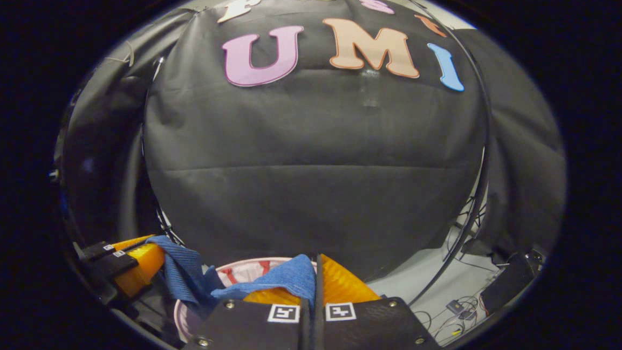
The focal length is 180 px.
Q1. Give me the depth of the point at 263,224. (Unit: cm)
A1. 51.6 cm

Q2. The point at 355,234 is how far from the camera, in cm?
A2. 56.7 cm

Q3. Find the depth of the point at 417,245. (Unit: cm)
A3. 65.2 cm

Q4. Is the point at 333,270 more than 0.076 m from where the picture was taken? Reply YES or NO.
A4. YES

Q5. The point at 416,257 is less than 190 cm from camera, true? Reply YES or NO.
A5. YES

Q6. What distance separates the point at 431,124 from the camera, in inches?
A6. 19.3 in

